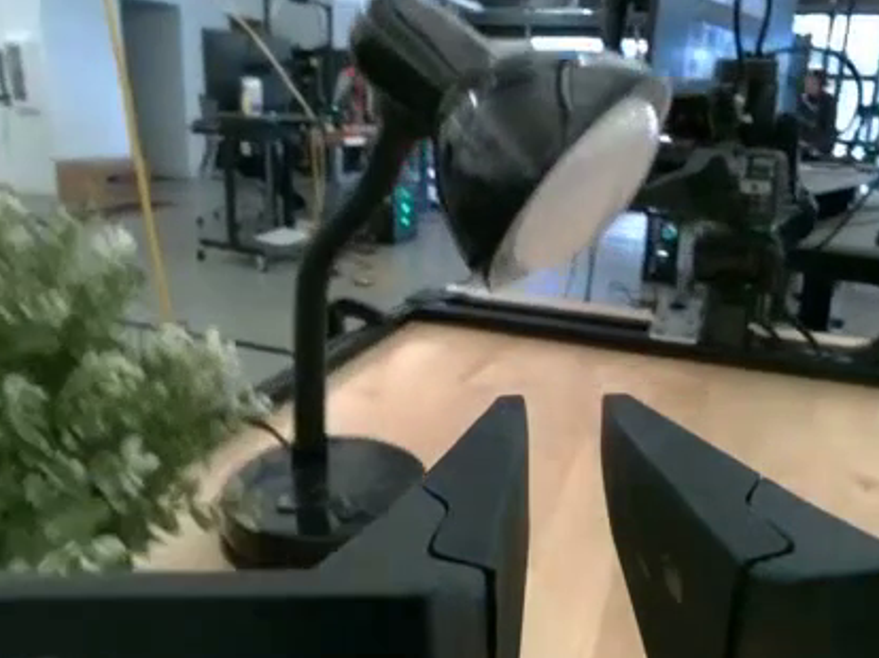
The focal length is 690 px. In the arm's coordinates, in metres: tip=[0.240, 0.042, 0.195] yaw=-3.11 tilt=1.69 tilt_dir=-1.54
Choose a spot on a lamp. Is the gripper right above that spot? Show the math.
Lamp: at (540, 119)
Where the gripper would land: below the picture
Error right in the picture ≈ 0.005 m
Error up in the picture ≈ 0.197 m
Picture right, in the arm's axes = (cos(yaw), sin(yaw)) = (cos(-3.11), sin(-3.11)) = (-1.000, -0.032)
Picture up, in the arm's axes = (-sin(yaw), cos(yaw)) = (0.032, -1.000)
Move = error right × picture right + error up × picture up = 0.005 × (-1.000, -0.032) + 0.197 × (0.032, -1.000) = (0.001, -0.197) m
Goal = tip + move = (0.240, 0.042) + (0.001, -0.197) = (0.241, -0.155) m
Length of the move = √(0.001² + (-0.197)²) = 0.197 m
Lined up (within 0.02 m)? 0.197 ≥ 0.02, so no
